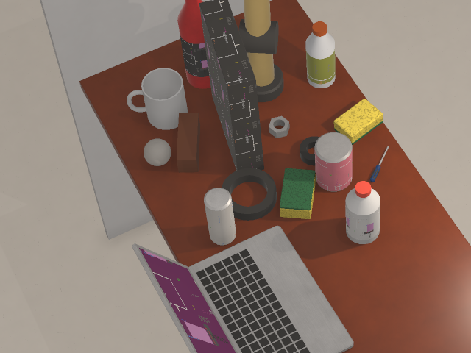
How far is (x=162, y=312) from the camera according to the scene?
11.684 feet

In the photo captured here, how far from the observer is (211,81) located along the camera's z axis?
282.3 cm

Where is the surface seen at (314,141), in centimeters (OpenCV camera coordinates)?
(16.3, -7.2, 279.2)

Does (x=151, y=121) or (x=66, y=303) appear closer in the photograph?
(x=151, y=121)

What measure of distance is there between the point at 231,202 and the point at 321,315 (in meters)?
0.275

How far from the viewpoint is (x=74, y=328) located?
3.553 meters

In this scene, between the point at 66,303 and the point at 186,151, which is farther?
the point at 66,303

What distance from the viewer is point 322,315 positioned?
2.571m

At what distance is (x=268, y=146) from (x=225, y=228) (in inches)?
10.17

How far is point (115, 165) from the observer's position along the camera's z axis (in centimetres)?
345.8

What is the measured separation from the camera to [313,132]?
111.40 inches

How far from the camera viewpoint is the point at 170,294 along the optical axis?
246.4 cm

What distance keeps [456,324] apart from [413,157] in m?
1.277

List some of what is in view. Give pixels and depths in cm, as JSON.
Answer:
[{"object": "sponge", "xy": [358, 120], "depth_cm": 279.8}, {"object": "bottle", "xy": [320, 56], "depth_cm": 280.6}]

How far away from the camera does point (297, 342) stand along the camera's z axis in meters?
2.541

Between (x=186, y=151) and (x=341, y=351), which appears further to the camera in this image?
(x=186, y=151)

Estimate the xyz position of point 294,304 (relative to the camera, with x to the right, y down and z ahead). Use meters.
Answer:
(0.113, 0.244, 2.589)

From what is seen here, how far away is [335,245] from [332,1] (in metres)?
1.608
